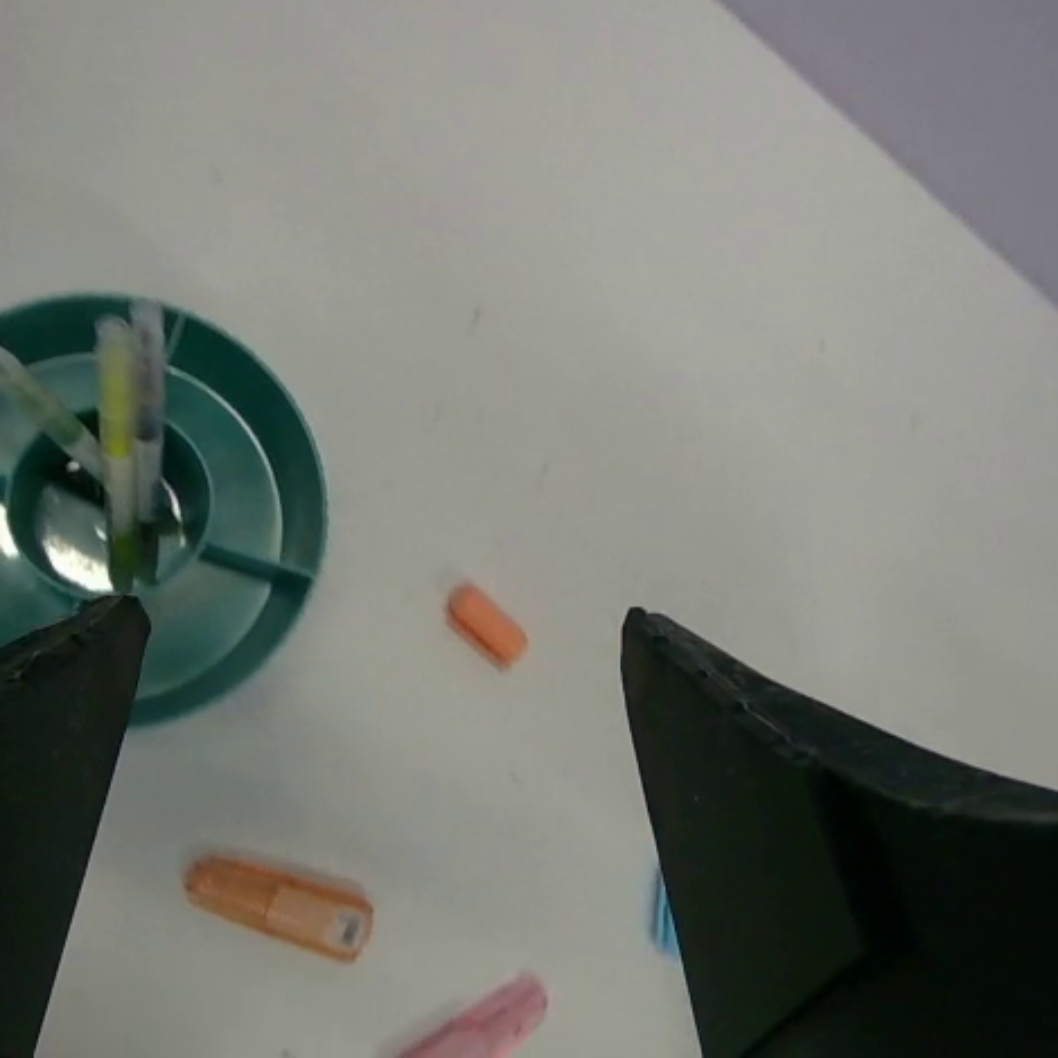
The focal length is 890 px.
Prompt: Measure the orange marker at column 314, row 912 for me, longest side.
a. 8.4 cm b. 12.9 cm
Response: a

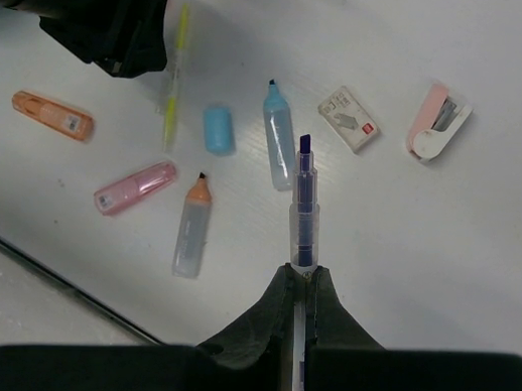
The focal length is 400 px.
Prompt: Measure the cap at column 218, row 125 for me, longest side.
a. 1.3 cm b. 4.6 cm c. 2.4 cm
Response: b

